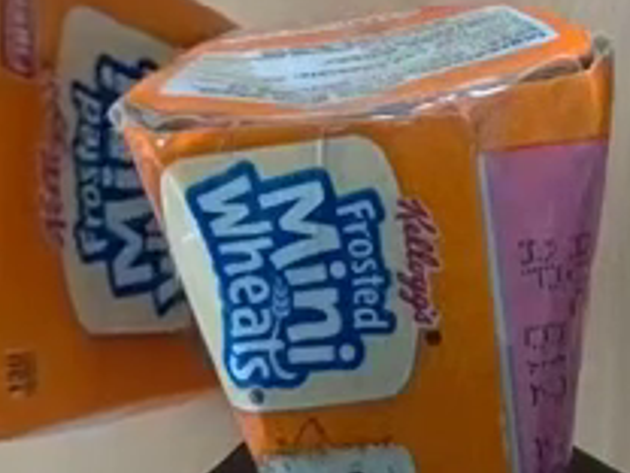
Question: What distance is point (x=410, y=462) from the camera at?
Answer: About 80 millimetres

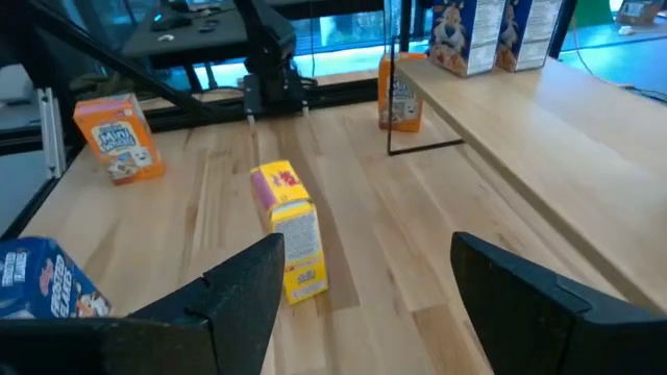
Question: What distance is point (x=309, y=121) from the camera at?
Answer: About 653 millimetres

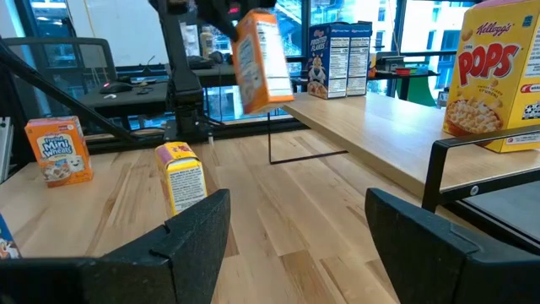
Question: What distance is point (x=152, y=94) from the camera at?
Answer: About 1073 millimetres

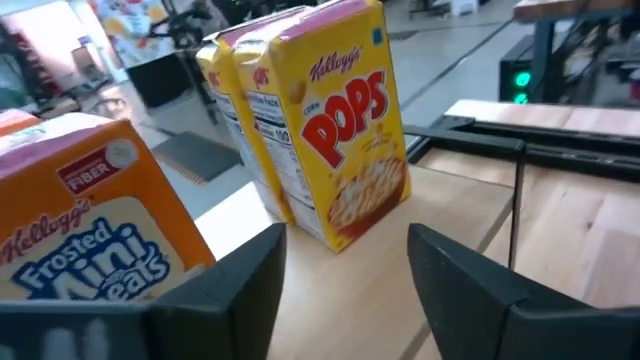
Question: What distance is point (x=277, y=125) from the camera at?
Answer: About 161 millimetres

